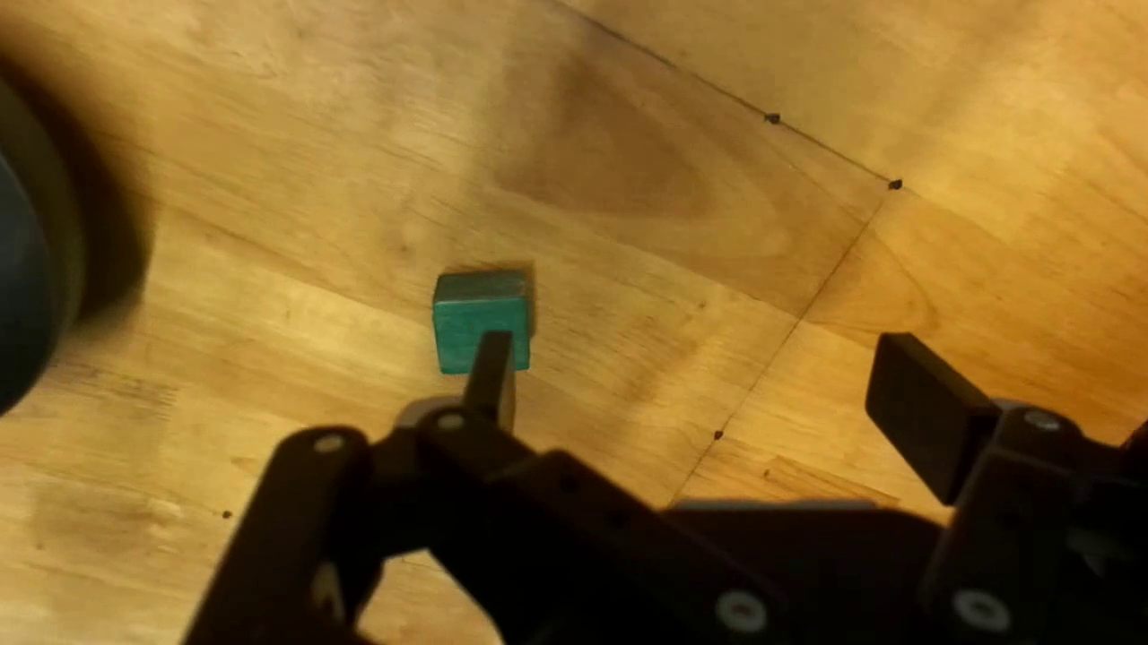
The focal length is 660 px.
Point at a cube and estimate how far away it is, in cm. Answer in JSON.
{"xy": [459, 330], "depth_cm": 27.7}
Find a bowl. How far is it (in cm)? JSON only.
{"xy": [27, 270], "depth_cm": 25.1}
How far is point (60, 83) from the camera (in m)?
0.25
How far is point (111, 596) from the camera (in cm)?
35.9
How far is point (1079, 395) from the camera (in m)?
0.35
